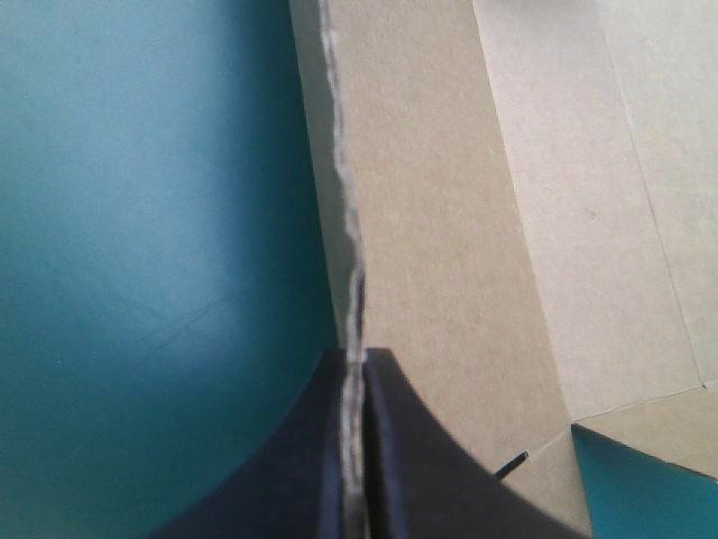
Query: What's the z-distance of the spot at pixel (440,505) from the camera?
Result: 2.5 inches
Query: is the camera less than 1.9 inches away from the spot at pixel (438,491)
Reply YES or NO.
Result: NO
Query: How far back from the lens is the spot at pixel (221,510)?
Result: 2.5 inches
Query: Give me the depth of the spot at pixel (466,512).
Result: 2.5 inches
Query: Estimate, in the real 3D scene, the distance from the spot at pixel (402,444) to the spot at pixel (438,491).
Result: 0.5 inches
